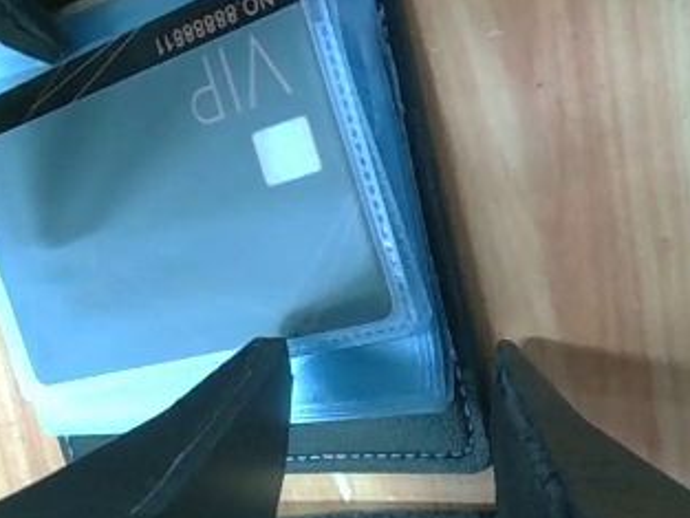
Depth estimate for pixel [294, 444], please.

around 0.171 metres

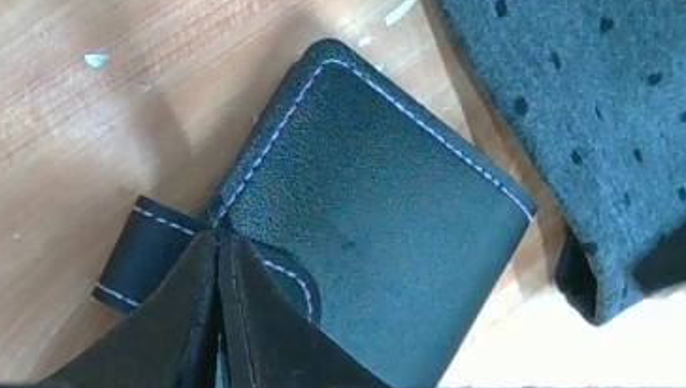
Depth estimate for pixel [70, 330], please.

around 0.156 metres

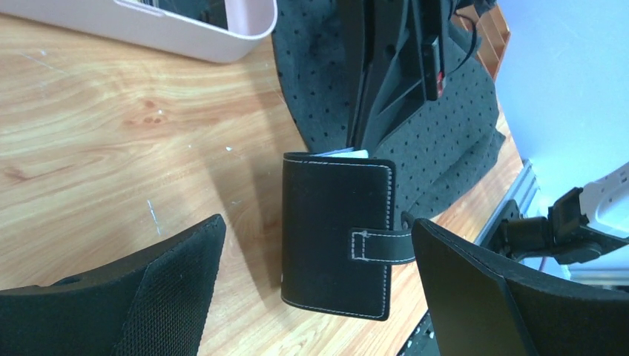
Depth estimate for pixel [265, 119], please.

around 0.264 metres

